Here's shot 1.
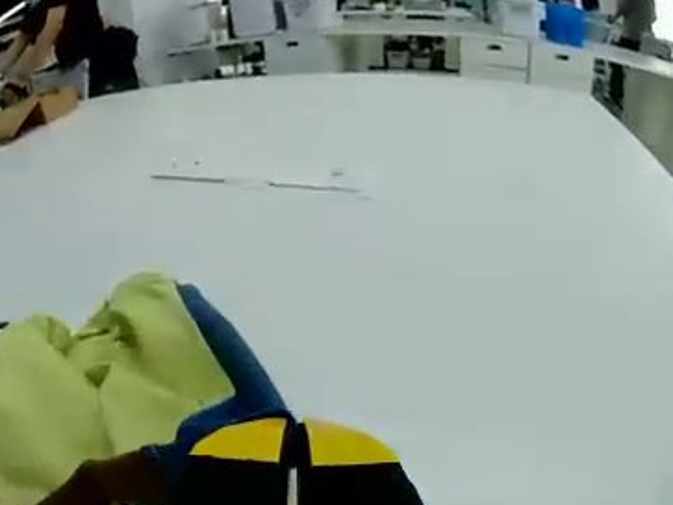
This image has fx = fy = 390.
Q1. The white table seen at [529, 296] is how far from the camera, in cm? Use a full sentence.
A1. The white table seen at [529, 296] lies at roughly 27.0 centimeters from the camera.

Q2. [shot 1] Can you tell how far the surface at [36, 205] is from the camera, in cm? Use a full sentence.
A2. The distance from the camera to the surface at [36, 205] is 46.2 centimeters.

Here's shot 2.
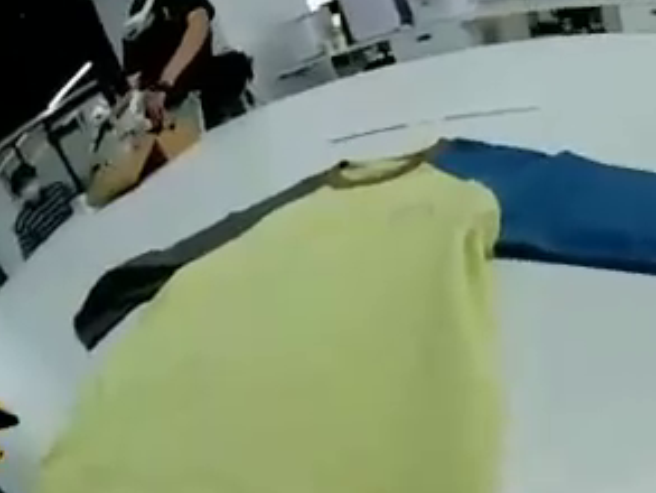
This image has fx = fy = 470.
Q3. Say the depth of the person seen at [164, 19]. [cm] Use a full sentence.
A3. From where the picture was taken, the person seen at [164, 19] is about 154.7 centimeters away.

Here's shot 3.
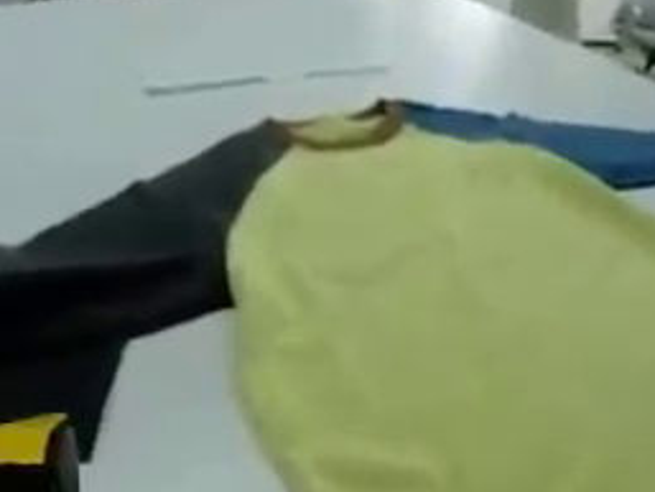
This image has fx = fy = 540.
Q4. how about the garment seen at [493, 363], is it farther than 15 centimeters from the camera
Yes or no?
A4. Yes.

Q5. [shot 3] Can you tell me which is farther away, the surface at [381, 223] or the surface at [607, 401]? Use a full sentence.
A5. Given the surface at [381, 223] and the surface at [607, 401], the farther one from the lens is the surface at [381, 223].

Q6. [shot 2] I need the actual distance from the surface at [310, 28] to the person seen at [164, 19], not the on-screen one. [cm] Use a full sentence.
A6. Measured in 3D, the distance from the surface at [310, 28] to the person seen at [164, 19] is 131.0 centimeters.

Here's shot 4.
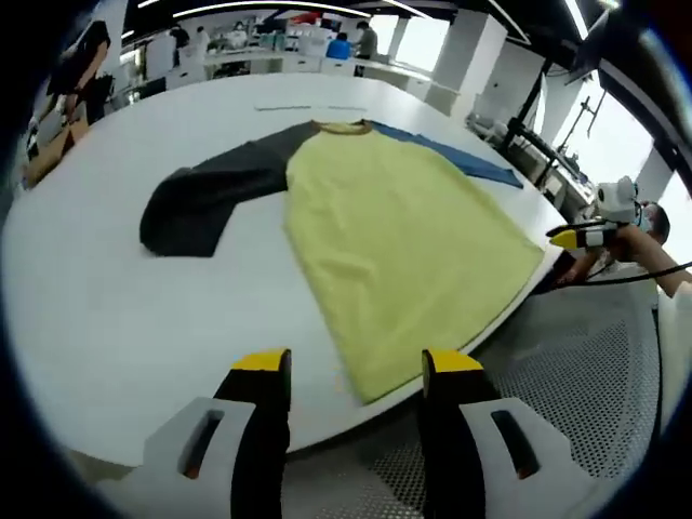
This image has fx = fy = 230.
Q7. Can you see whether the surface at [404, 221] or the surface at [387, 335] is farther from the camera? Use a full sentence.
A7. Checking the surface at [404, 221] against the surface at [387, 335], the farther from the camera turns out to be the surface at [404, 221].

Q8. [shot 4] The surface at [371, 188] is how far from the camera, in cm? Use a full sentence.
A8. Measured from the camera, the surface at [371, 188] is 28.7 centimeters away.

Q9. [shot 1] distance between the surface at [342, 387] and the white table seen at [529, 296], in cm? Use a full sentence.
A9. The real-world distance between the surface at [342, 387] and the white table seen at [529, 296] is approximately 15.5 centimeters.

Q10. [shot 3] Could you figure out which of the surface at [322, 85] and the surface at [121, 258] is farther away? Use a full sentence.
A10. Ranking the surface at [322, 85] and the surface at [121, 258] by depth, the farther comes out as the surface at [322, 85].

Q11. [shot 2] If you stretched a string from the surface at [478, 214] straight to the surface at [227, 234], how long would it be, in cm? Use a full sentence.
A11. Taking depth into account, the surface at [478, 214] and the surface at [227, 234] are 29.6 centimeters apart.

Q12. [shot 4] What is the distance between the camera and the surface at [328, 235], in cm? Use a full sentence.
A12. Looking through the camera, the surface at [328, 235] is about 22.2 centimeters away.

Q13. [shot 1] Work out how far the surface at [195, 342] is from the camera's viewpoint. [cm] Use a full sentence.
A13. From where the picture was taken, the surface at [195, 342] is about 20.6 centimeters away.

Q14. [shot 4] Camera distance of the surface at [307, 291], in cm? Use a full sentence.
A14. The surface at [307, 291] has a depth from the camera of 18.2 centimeters.

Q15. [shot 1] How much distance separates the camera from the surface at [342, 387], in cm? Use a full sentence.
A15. Seen from the camera, the surface at [342, 387] lies at a depth of 22.4 centimeters.

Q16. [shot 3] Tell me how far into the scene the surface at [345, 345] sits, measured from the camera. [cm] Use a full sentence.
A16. In camera coordinates, the surface at [345, 345] has a depth of 27.1 centimeters.

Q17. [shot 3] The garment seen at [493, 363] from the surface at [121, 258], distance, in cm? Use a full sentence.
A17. Measured point to point, the garment seen at [493, 363] and the surface at [121, 258] are 21.0 centimeters apart.

